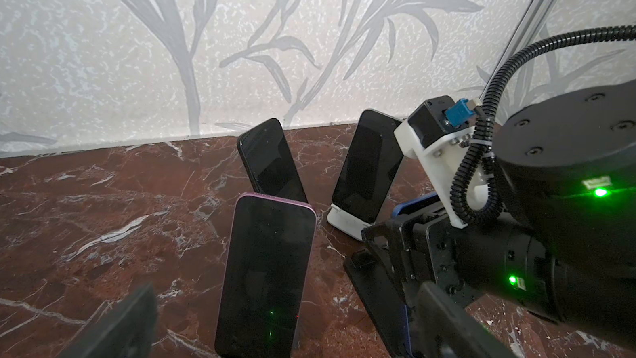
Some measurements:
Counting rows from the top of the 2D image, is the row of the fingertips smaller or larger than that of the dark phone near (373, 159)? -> larger
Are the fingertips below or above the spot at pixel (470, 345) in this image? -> above
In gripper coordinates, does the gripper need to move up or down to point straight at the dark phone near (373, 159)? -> down
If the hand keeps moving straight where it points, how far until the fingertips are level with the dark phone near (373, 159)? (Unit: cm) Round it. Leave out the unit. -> 26
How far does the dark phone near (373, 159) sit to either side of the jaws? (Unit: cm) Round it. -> right: 12
